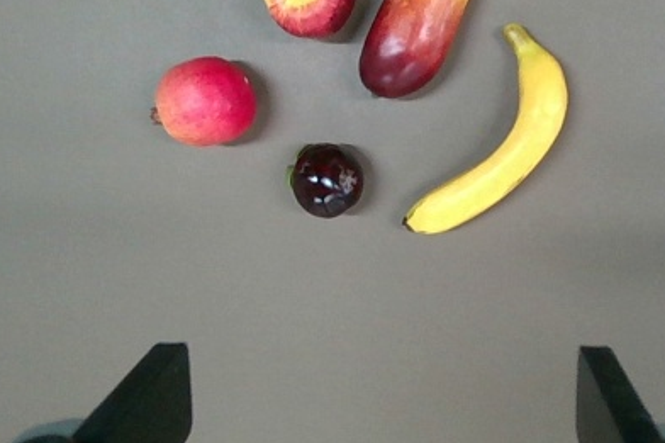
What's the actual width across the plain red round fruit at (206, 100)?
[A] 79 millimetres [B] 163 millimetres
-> [A] 79 millimetres
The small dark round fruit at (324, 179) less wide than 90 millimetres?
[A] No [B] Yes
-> [B] Yes
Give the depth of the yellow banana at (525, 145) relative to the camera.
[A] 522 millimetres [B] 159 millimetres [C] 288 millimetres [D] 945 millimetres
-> [A] 522 millimetres
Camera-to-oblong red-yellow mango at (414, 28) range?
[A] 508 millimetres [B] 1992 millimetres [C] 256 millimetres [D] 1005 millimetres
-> [A] 508 millimetres
